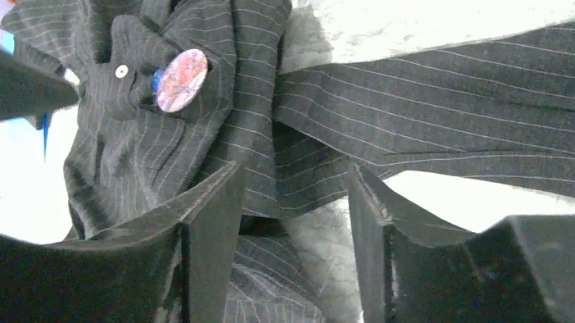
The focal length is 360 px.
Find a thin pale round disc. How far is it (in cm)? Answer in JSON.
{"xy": [184, 76], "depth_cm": 22.0}
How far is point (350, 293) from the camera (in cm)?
24.6
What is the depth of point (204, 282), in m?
0.092
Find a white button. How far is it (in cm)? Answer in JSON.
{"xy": [121, 70], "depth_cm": 30.2}
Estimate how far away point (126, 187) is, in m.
0.398
